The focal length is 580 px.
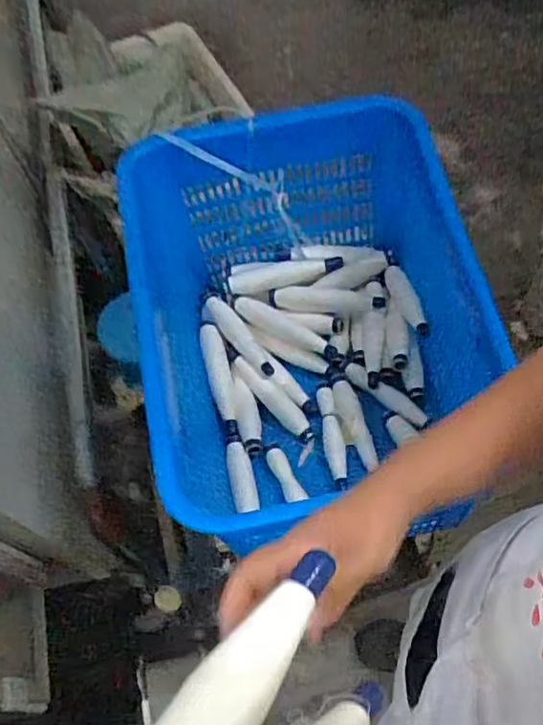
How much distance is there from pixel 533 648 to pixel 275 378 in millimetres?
767

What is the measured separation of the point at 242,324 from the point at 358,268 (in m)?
0.22

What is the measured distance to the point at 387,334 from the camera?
0.99 m

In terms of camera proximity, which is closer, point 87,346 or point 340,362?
point 340,362

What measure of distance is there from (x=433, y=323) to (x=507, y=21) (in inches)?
71.97

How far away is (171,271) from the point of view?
1110 millimetres

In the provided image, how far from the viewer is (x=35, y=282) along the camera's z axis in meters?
1.46

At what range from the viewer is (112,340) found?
5.179ft

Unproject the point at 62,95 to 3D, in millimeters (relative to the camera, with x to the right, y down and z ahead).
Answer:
(-402, -507, 1486)

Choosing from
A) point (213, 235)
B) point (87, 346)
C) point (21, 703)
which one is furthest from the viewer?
point (87, 346)

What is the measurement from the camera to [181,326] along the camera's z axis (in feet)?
3.48

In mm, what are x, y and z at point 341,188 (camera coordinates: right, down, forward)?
(122, -255, 1017)

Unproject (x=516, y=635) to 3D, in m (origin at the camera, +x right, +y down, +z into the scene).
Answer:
(0.131, 0.145, 0.274)

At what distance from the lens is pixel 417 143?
0.97 meters

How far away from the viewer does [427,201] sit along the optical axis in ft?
3.40

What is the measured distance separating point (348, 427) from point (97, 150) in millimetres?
927

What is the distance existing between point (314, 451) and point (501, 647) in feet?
2.16

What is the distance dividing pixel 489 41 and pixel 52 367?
1.89 metres

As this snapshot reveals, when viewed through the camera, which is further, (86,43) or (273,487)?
(86,43)

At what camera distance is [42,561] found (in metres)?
1.07

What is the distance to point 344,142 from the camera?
95.5 cm

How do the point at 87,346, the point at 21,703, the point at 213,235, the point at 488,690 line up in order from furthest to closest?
the point at 87,346, the point at 213,235, the point at 21,703, the point at 488,690
